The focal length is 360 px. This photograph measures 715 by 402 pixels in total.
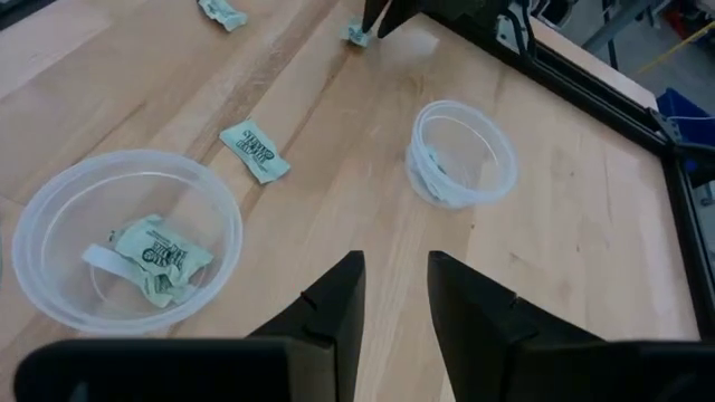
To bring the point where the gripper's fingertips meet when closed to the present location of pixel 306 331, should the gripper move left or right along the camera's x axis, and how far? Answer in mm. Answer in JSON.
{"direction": "left", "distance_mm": 19}

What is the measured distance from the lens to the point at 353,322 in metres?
0.077

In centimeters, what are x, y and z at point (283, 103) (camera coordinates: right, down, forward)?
(-7.3, -9.6, 34.3)

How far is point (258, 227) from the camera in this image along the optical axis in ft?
0.908

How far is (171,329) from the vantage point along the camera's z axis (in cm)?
22.5

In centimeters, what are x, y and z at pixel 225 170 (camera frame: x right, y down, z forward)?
(-10.8, -2.7, 28.9)

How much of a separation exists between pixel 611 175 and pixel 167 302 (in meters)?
0.546

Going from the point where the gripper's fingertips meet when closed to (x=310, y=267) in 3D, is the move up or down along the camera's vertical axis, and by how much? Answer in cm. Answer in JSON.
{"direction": "down", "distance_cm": 3.0}

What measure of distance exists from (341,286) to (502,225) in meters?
0.330

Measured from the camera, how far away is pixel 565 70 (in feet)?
1.810

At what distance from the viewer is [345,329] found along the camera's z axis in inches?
2.62

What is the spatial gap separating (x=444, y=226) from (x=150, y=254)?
242mm

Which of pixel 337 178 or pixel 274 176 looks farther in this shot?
pixel 337 178

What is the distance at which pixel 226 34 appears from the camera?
14.12 inches

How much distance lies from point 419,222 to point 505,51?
0.335 meters

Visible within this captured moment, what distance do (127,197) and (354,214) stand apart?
6.72 inches

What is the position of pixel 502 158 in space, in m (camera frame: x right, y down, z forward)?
(0.136, -0.044, 0.343)

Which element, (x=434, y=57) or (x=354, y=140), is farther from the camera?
(x=434, y=57)

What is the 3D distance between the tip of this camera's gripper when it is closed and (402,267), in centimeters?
20.2

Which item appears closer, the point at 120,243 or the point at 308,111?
the point at 120,243

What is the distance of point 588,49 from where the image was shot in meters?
2.108

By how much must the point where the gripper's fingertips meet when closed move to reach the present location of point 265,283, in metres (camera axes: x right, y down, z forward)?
(-0.079, 0.038, 0.150)

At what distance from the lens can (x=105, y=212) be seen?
0.242 m

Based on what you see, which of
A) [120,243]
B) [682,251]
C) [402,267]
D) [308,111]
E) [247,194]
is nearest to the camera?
[120,243]

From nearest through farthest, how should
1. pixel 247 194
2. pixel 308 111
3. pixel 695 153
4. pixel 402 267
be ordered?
pixel 247 194, pixel 402 267, pixel 308 111, pixel 695 153

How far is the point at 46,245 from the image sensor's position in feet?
0.618

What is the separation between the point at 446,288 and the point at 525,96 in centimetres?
50.0
